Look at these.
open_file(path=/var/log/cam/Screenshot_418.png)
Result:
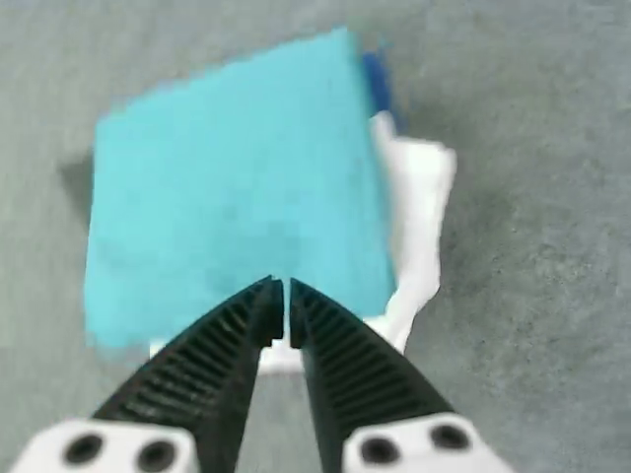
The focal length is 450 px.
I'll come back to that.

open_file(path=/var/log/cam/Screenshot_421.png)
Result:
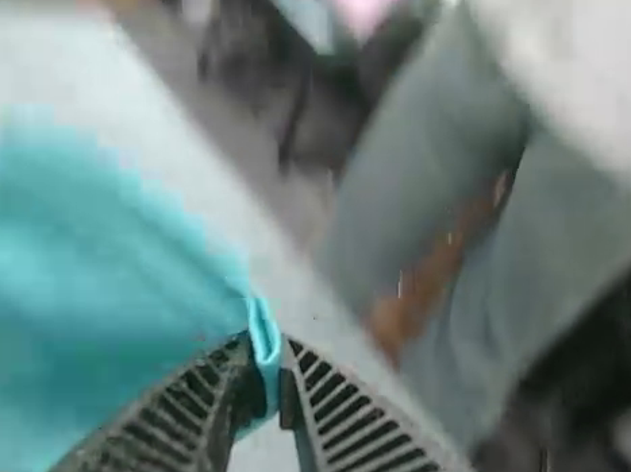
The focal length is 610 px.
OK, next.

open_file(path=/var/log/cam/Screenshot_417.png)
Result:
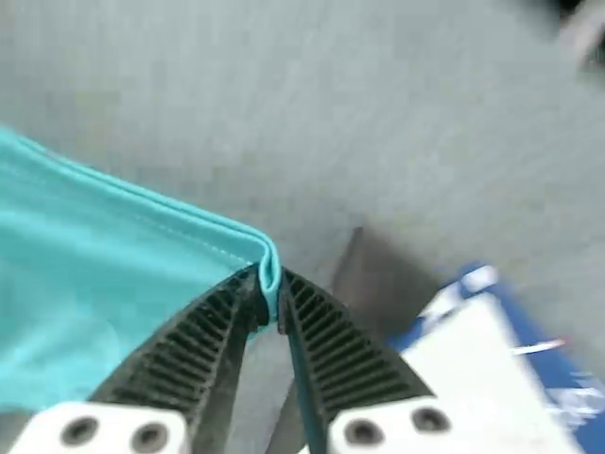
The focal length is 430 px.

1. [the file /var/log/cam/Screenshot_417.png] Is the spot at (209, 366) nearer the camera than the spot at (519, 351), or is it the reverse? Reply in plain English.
The spot at (209, 366) and the spot at (519, 351) differ in depth, and the closer of them is the spot at (209, 366).
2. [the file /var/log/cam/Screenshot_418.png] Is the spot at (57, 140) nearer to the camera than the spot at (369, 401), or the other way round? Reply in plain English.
Of the spot at (369, 401) and the spot at (57, 140), the shallower in depth is the spot at (369, 401).
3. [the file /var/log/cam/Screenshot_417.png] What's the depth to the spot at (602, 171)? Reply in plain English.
The camera's distance to the spot at (602, 171) comes out to 31.6 cm.
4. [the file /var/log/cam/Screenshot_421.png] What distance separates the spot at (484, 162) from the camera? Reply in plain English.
The camera sees the spot at (484, 162) at a depth of 65.4 cm.
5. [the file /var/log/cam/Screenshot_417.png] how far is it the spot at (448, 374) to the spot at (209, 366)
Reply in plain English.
distance from the spot at (448, 374) to the spot at (209, 366) is roughly 16.0 cm
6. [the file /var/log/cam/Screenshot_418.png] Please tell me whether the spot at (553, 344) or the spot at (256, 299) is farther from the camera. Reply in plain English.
Of the spot at (553, 344) and the spot at (256, 299), the one with the larger depth is the spot at (553, 344).
